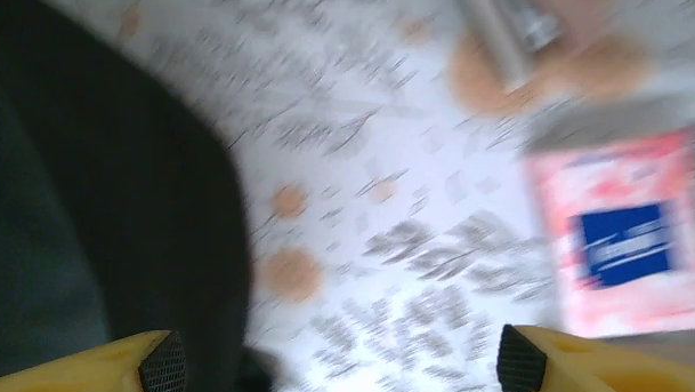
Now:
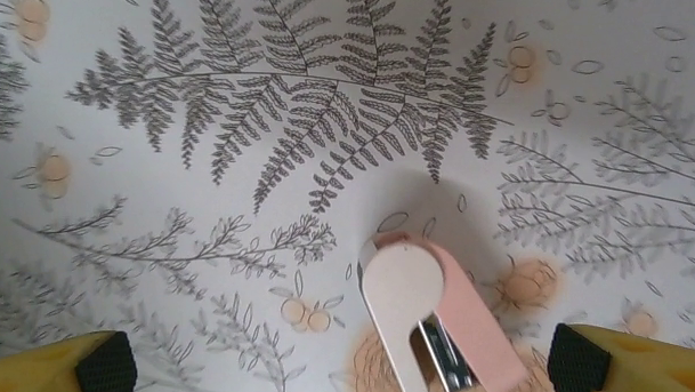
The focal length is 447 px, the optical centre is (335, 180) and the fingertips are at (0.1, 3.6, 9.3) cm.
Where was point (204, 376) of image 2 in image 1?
[333, 95]
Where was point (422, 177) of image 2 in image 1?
out of view
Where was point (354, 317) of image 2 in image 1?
[450, 28]
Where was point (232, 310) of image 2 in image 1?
[352, 37]
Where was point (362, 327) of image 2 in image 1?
[457, 36]
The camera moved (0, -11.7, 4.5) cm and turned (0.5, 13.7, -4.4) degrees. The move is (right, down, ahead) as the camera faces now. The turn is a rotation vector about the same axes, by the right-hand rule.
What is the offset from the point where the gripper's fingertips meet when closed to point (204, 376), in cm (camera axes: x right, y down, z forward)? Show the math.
Match in image 1: (333, 95)
Lens distortion: small
With the camera's turn undone = (333, 95) rotated by (-0.5, -13.7, 4.4) degrees = (231, 93)
Parallax in y = 93 - 376 = -283 px
Pixels from centre = 93 - 180 = -87 px
Depth = (focal length · move down - pixels from centre · move ahead) / parallax = (447 · (-11.7) - (-87) · 4.5) / (-283) = (-5229.9 - (-391.5)) / (-283) = -4838.4 / (-283) = 17.1 cm
Right of the camera = (x - centre x) · depth / focal length = (204 - 335) · 17.1 / 447 = -5.0 cm
Down from the camera = (y - centre y) · depth / focal length = (376 - 180) · 17.1 / 447 = 7.5 cm
Offset = (right, down, depth) - fingertips = (-5.0, 7.5, 17.1) - (0.1, 3.6, 9.3) = (-5.1, 3.9, 7.8) cm
Would closing now pinch that exact spot? no
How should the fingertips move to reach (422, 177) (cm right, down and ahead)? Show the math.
Match in image 1: out of view, so can't triangulate
Depth by eye ≈ 16.5 cm
Right of the camera = (x - centre x) · depth / focal length = (422 - 335) · 16.5 / 447 = 3.2 cm
Down from the camera = (y - centre y) · depth / focal length = (177 - 180) · 16.5 / 447 = -0.1 cm
Offset = (right, down, depth) - fingertips = (3.2, -0.1, 16.5) - (0.1, 3.6, 9.3) = (3.1, -3.7, 7.2) cm
Would closing now pinch that exact spot? no
